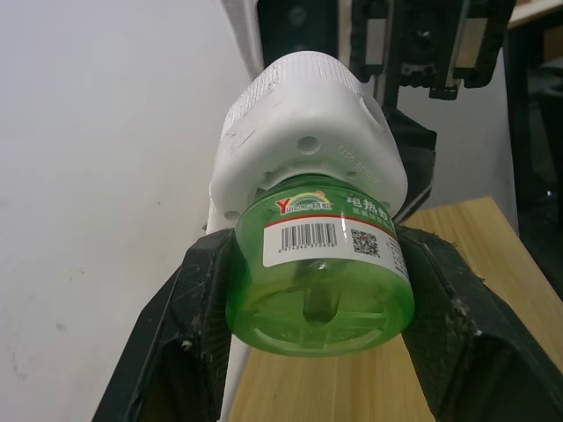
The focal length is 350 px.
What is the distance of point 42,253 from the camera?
21.2cm

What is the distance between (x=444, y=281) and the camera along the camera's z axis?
6.7 cm

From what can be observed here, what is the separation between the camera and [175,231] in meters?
0.335

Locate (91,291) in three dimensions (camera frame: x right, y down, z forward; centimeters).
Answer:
(-13.0, 5.6, 23.5)

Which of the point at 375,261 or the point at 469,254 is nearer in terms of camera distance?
the point at 375,261

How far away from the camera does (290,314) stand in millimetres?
74

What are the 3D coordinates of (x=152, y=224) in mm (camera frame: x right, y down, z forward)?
(-115, 14, 308)

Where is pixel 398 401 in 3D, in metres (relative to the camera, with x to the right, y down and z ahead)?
(0.090, 0.148, 0.264)

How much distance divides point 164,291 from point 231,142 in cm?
4.3

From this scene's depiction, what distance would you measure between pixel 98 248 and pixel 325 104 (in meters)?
0.225

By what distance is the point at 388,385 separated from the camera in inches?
10.97

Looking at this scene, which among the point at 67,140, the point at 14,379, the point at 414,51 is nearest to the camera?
the point at 414,51

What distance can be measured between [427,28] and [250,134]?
0.080m

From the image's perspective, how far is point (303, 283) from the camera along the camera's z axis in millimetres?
68

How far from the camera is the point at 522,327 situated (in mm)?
60

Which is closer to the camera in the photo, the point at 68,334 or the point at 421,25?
the point at 421,25

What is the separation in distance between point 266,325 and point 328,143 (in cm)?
4.6

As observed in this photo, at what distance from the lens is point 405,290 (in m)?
0.072

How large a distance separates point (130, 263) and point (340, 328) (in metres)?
0.237

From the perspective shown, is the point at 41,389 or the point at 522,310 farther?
the point at 522,310

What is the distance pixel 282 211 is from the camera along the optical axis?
77 millimetres

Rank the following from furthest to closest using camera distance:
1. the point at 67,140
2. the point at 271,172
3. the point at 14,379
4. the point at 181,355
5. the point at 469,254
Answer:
the point at 469,254 > the point at 67,140 > the point at 14,379 > the point at 271,172 > the point at 181,355
